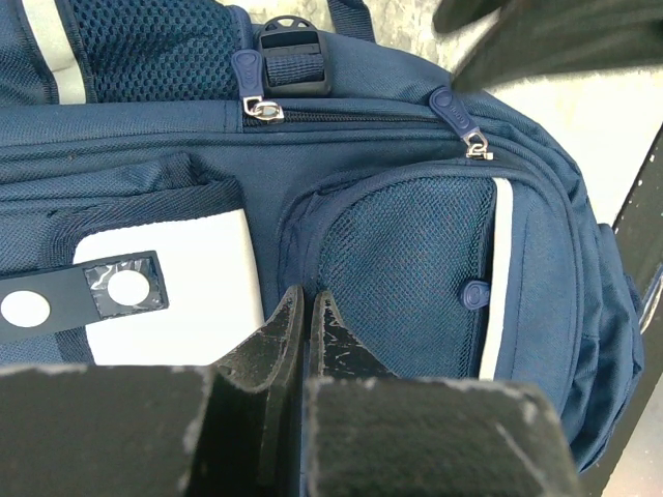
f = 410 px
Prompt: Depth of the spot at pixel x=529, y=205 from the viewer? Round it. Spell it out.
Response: Nineteen centimetres.

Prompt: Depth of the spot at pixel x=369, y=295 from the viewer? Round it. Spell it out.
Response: Sixteen centimetres.

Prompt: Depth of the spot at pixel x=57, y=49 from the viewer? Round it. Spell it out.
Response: Sixteen centimetres.

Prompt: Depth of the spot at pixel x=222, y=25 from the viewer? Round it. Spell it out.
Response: Eighteen centimetres.

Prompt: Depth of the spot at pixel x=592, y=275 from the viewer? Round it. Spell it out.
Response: Twenty-three centimetres.

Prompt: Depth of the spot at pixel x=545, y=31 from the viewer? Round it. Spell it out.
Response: Fourteen centimetres.

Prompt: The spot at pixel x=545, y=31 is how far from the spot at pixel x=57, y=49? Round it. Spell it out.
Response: Eighteen centimetres.

